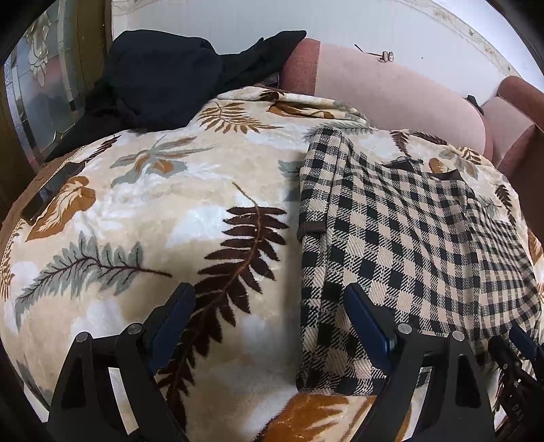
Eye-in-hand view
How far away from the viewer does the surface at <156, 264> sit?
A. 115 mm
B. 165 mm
B

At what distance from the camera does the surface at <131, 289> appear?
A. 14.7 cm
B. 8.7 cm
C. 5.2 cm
A

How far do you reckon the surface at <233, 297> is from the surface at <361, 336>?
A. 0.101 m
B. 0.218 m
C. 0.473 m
A

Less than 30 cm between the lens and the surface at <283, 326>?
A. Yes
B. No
A

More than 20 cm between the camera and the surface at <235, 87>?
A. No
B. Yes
B

